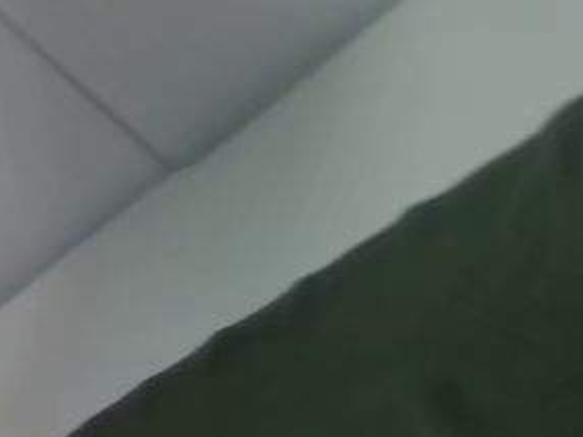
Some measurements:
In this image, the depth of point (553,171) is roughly 58.7 cm.
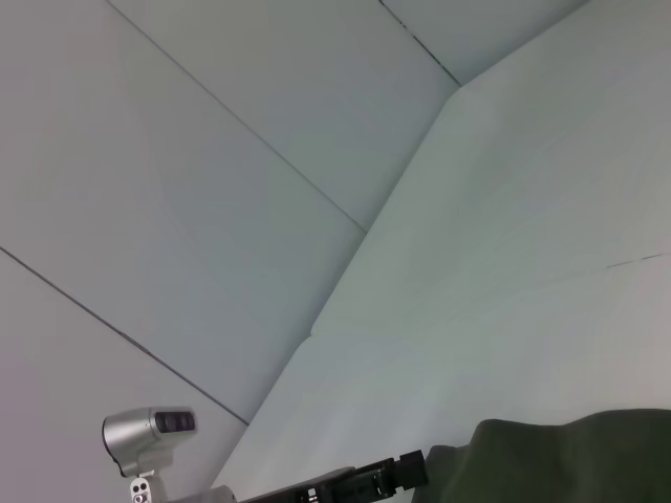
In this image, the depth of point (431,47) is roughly 118.9 cm.
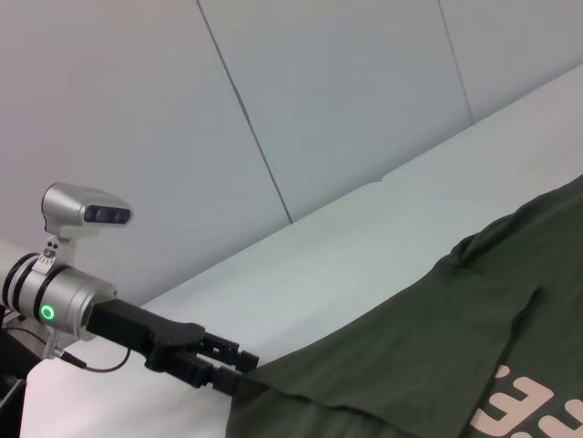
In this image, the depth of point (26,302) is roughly 47.7 cm.
